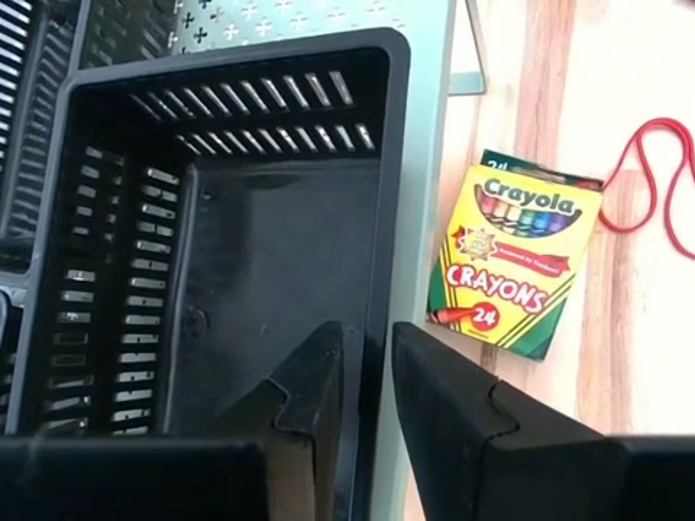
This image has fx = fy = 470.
**How far is the point at (687, 29) from me, looking through this camera?
(A) 145 mm
(B) 276 mm**
(B) 276 mm

**Depth of the point at (94, 230) from the viewer?
(A) 260 mm
(B) 156 mm
(C) 433 mm**
(B) 156 mm

**Now determine: the point at (51, 336) or the point at (453, 410), which is farther from the camera?
(A) the point at (453, 410)
(B) the point at (51, 336)**
(B) the point at (51, 336)

**Checking: how far is the point at (84, 249) from my camera right now?
(A) 153 mm
(B) 259 mm**
(A) 153 mm

**Please verify whether the lens is less than 170 mm from the point at (381, 89).
(A) Yes
(B) No**
(A) Yes

